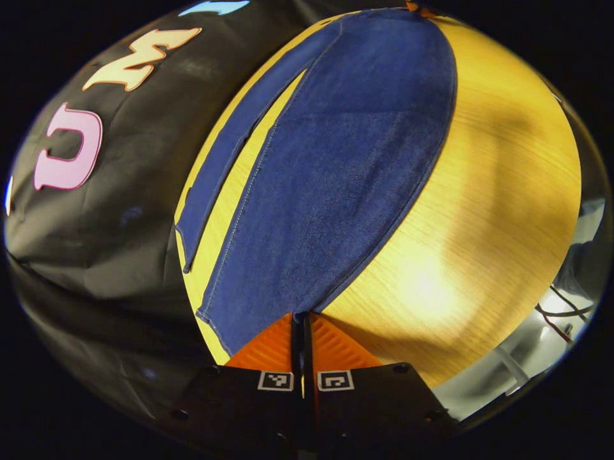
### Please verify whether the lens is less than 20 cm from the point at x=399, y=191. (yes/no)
Yes.

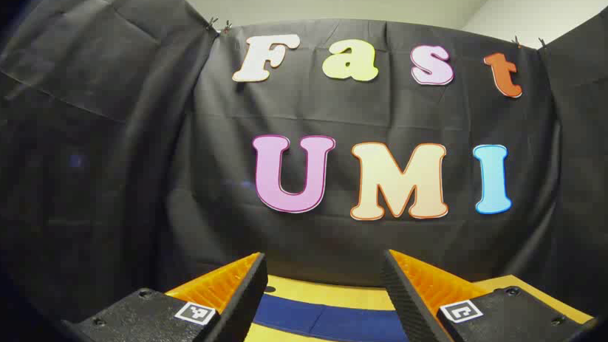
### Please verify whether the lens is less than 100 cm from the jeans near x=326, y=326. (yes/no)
Yes.

